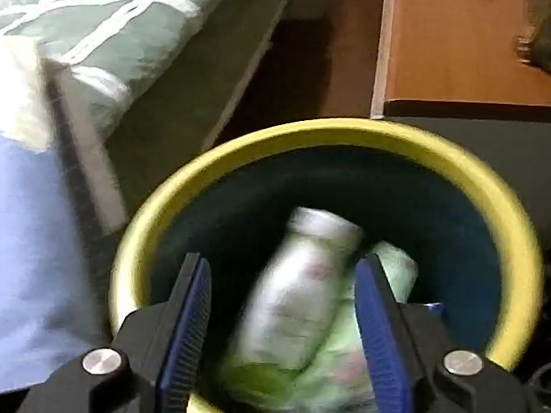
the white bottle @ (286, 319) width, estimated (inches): 2.5
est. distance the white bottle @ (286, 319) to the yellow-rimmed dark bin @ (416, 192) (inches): 5.1
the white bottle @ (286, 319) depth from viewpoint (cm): 33.9
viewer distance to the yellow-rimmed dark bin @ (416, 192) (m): 0.345
